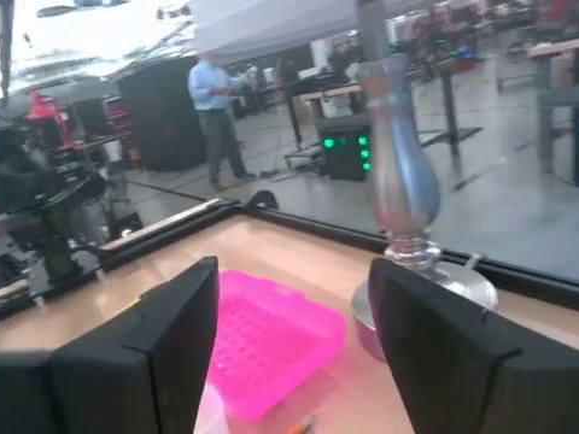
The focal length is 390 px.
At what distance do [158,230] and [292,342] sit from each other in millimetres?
510

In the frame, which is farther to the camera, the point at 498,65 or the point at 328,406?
the point at 498,65

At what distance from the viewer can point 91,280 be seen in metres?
0.690

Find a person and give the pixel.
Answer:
(212, 103)

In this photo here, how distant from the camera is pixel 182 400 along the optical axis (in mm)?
77

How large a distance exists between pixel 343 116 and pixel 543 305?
2586mm

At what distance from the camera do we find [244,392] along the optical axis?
35.1cm

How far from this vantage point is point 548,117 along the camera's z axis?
2.257m

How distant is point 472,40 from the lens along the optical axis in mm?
2403

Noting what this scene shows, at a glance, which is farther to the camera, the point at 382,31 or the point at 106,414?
the point at 382,31

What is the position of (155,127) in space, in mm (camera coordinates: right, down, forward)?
(-1367, -912, 3895)

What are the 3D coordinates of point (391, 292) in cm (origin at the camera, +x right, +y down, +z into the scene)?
(2.4, 1.8, 9.5)

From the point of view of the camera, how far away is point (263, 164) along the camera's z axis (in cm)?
354.3

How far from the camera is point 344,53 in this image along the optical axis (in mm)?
2819

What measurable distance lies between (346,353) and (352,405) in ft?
0.207

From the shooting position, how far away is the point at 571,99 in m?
2.161

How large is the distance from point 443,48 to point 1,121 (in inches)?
101.05

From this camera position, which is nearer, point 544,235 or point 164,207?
point 544,235
